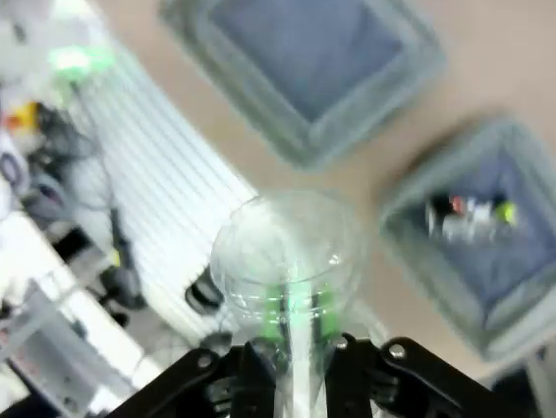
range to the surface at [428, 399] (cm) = 8.2
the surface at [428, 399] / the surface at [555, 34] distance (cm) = 46.7
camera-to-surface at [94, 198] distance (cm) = 79.1
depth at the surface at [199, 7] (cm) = 41.6
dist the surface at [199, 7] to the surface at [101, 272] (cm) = 68.2
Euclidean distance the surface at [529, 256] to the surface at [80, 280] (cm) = 89.9
